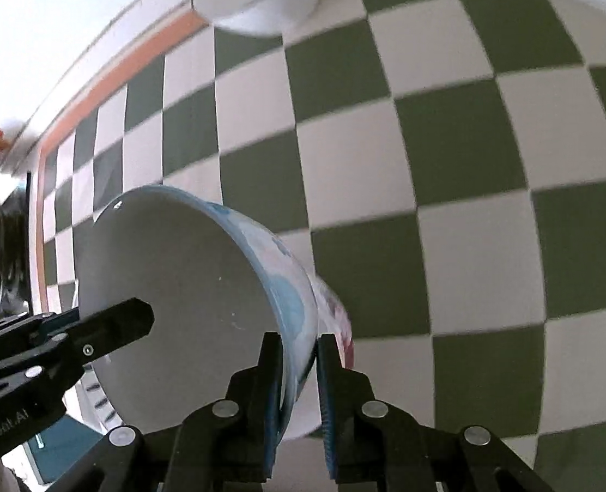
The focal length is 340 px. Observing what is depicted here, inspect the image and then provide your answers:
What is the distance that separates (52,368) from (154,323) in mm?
62

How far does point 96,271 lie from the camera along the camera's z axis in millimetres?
134

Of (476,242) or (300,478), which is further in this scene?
(300,478)

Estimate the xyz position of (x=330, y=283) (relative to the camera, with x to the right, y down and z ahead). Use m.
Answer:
(0.019, 0.025, 0.226)

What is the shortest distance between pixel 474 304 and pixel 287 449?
0.183 meters

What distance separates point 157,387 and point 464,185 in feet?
0.669

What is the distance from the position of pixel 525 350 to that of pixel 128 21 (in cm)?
52.8

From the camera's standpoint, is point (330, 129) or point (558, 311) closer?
point (558, 311)

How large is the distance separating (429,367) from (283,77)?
0.239 metres

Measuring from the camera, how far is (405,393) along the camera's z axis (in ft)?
0.656

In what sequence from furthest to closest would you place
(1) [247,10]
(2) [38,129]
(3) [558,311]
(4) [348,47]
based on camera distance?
(2) [38,129]
(4) [348,47]
(1) [247,10]
(3) [558,311]

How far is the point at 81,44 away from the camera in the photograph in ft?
1.113

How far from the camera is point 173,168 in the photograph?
301 mm

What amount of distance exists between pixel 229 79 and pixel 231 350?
23.6cm

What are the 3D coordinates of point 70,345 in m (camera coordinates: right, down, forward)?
(-0.090, 0.038, 0.104)

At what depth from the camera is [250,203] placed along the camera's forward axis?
25.9 cm

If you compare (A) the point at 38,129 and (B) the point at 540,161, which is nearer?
(B) the point at 540,161

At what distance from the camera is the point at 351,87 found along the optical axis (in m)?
0.222

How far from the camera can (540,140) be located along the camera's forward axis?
0.536ft

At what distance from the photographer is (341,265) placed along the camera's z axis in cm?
22.3

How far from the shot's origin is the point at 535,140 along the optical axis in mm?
165

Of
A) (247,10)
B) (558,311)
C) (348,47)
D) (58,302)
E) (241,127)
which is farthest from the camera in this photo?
(58,302)

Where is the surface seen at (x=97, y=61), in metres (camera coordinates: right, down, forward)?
(-0.301, -0.275, 0.377)
